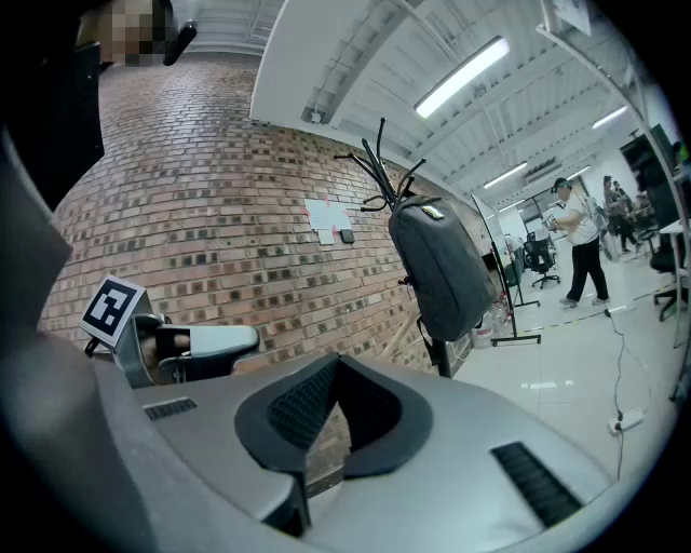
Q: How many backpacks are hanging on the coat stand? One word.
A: One
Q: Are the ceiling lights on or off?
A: Switched on
Q: Let me know how far beyond the spot at pixel (373, 158) the spot at pixel (347, 350) sits along the viewing direction. Answer in a sentence.
A: The distance from the camera to the spot at pixel (347, 350) exceeds that to the spot at pixel (373, 158) by 18.7 centimetres.
Q: Which of the spot at pixel (316, 227) and the spot at pixel (420, 254) is at the greater distance from the camera? Answer in a sentence.
A: From the camera's viewpoint, the farther of the spot at pixel (316, 227) and the spot at pixel (420, 254) is the spot at pixel (316, 227).
Q: I'd like the distance from the camera to the spot at pixel (308, 265). Answer in a sentence.
A: The spot at pixel (308, 265) is at a depth of 84.7 centimetres.
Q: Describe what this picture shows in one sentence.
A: A fisheye view past a grey gripper shows a brick wall with papers on it, a dark bag hanging on a black coat stand, and people in a bright office-like room on the right.
